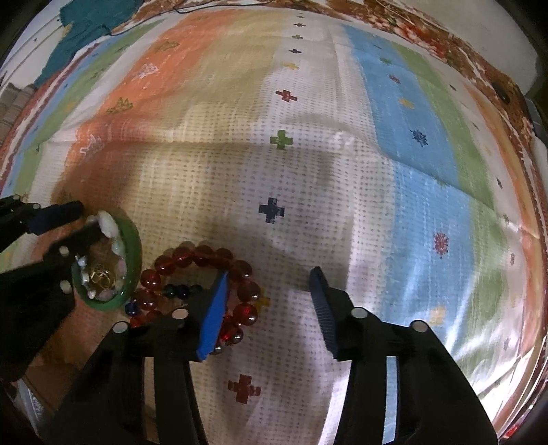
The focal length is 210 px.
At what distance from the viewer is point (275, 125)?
5.90 inches

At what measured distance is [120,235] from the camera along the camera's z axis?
118 mm

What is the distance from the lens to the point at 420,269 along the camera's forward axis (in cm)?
12.4

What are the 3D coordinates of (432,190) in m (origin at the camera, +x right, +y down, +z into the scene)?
(0.134, -0.028, 0.140)

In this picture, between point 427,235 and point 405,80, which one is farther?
point 405,80

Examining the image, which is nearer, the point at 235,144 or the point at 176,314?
the point at 176,314

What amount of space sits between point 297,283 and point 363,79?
0.24 metres

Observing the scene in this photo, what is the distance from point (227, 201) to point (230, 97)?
10.4 centimetres

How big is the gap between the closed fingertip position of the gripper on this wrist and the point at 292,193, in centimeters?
5.7

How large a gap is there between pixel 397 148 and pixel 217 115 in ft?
0.52

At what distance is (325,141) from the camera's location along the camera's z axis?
144 mm

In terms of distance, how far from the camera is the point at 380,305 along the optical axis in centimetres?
11.6

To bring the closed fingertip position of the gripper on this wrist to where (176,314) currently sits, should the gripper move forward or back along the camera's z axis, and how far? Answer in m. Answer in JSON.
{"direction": "back", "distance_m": 0.056}

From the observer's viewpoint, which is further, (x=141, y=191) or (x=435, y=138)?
(x=435, y=138)

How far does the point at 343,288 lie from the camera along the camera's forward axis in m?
0.12

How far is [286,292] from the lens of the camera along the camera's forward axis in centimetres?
11.7

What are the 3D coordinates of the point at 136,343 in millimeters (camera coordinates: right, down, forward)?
(-51, 45, 57)

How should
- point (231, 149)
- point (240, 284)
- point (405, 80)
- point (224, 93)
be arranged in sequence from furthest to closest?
1. point (405, 80)
2. point (224, 93)
3. point (231, 149)
4. point (240, 284)

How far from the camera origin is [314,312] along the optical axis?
11.4 cm

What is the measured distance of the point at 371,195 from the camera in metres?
0.13

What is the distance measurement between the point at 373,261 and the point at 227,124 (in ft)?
0.48

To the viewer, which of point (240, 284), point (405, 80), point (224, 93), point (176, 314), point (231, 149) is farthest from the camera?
point (405, 80)

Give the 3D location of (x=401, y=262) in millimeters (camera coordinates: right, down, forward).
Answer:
(88, 26, 124)

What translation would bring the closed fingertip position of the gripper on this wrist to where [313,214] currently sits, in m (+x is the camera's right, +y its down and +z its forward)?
(0.024, -0.042, 0.001)

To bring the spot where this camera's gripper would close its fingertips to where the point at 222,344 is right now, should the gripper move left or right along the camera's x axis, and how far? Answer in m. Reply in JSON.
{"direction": "left", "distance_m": 0.031}

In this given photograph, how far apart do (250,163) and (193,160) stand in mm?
43

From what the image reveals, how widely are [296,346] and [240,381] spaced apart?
0.134ft
